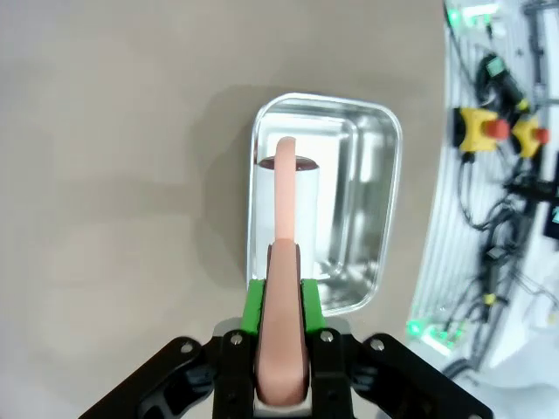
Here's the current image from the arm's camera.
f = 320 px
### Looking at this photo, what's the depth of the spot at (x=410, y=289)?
approx. 38.5 cm

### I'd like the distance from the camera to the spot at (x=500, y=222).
approx. 63.5 cm

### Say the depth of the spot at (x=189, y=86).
approx. 23.7 cm

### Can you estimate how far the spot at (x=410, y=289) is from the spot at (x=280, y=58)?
approx. 32.0 cm

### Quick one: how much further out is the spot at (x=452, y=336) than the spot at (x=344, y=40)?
approx. 32.8 cm

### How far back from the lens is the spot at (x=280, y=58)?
approx. 25.4 cm

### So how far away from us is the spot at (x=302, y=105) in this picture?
approx. 24.5 cm

